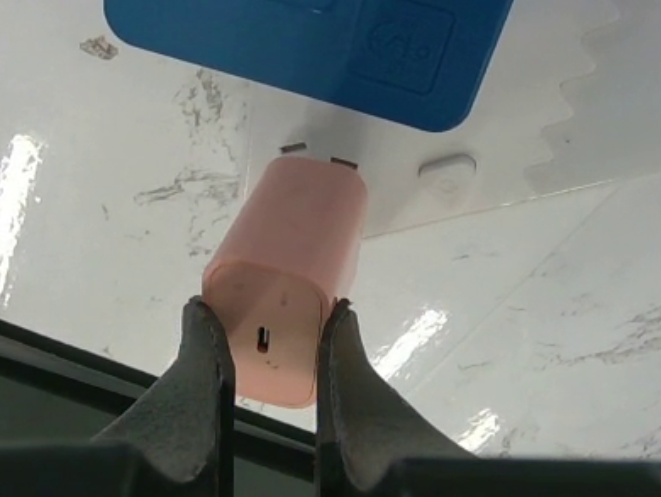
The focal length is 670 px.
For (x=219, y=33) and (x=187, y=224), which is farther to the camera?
(x=187, y=224)

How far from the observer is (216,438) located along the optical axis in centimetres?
8.1

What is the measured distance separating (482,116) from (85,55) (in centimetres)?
11.8

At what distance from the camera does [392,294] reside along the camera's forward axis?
257mm

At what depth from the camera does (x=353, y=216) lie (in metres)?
0.15

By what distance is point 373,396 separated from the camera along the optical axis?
0.312 ft

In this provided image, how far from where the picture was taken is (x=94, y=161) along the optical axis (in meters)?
0.22

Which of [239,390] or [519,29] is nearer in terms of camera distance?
[239,390]

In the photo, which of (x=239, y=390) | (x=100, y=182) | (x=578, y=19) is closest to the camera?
(x=239, y=390)

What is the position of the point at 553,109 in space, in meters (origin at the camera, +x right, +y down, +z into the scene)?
(0.052, -0.032, 0.157)

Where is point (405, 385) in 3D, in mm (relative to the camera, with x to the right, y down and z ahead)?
(32, 60, 293)

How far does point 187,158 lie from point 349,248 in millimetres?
93

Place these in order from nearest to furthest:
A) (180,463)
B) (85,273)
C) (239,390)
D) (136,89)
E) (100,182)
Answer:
1. (180,463)
2. (239,390)
3. (136,89)
4. (100,182)
5. (85,273)

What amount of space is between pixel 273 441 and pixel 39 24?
220 mm

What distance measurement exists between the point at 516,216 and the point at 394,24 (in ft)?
0.49

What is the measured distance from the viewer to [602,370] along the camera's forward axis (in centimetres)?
28.3

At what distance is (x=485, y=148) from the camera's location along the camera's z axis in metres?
0.17

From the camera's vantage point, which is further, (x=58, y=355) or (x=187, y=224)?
(x=58, y=355)

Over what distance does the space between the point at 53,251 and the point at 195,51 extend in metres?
0.17

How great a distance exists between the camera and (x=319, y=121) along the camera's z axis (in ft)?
0.64

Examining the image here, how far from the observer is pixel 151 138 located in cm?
21.4

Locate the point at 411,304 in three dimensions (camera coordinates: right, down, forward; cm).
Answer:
(3.1, 2.2, 26.0)

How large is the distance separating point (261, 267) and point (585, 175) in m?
0.09
